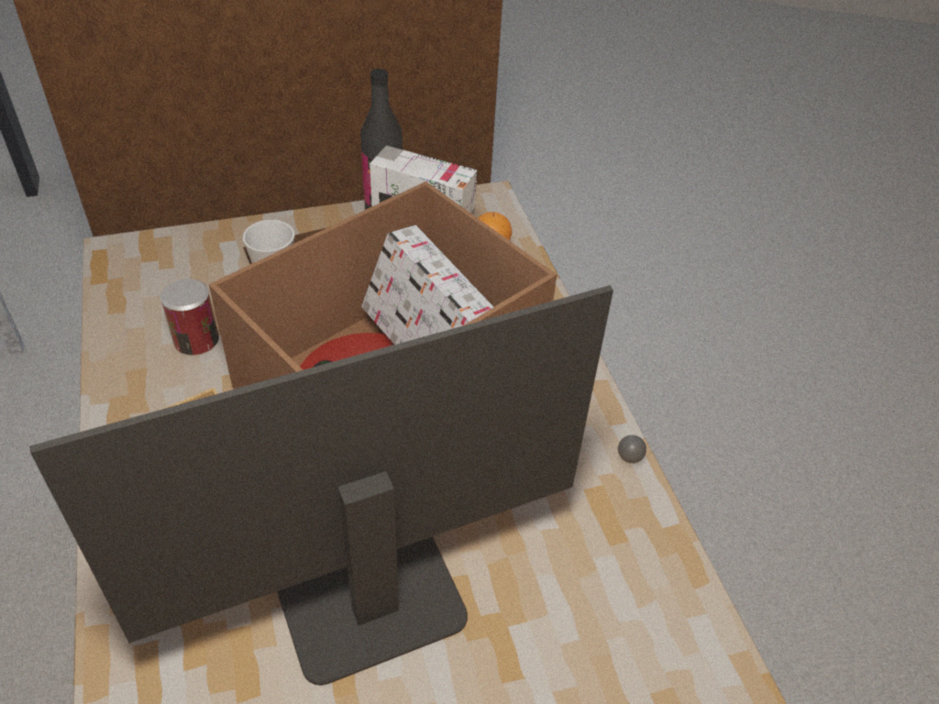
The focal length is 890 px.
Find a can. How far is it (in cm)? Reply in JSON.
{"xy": [190, 316], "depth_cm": 139.4}
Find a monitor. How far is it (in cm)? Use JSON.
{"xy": [330, 482], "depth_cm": 94.3}
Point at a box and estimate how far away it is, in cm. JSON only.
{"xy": [419, 290], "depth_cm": 133.8}
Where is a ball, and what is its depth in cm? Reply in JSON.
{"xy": [632, 448], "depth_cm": 131.0}
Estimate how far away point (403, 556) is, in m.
1.20
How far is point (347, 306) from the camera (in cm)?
148.0
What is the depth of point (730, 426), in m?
2.45
